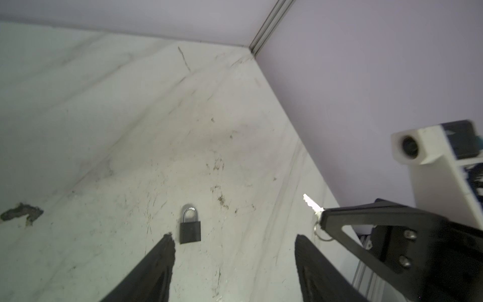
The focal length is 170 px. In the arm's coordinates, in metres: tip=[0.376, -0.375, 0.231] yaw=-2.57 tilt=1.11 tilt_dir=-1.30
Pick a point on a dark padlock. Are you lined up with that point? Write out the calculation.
Dark padlock: at (190, 229)
Spot straight below the gripper: (162, 258)
Gap right in the picture ≈ 0.032 m
Gap up in the picture ≈ 0.037 m
Picture right, in the arm's axes = (cos(yaw), sin(yaw)) = (cos(-2.57), sin(-2.57)) = (-0.841, -0.541)
Picture up, in the arm's axes = (-sin(yaw), cos(yaw)) = (0.541, -0.841)
Move = gap right × picture right + gap up × picture up = 0.032 × (-0.841, -0.541) + 0.037 × (0.541, -0.841) = (-0.007, -0.048) m
Goal = tip + move = (0.376, -0.375) + (-0.007, -0.048) = (0.369, -0.423) m
Length of the move = √((-0.007)² + (-0.048)²) = 0.049 m
Lined up (within 0.02 m)? 0.049 ≥ 0.02, so no
